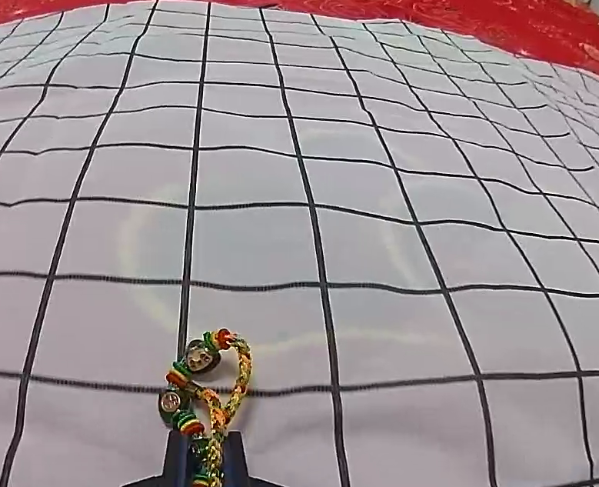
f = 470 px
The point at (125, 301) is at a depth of 6in.
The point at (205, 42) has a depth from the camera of 12in.
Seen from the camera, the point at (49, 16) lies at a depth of 15in.
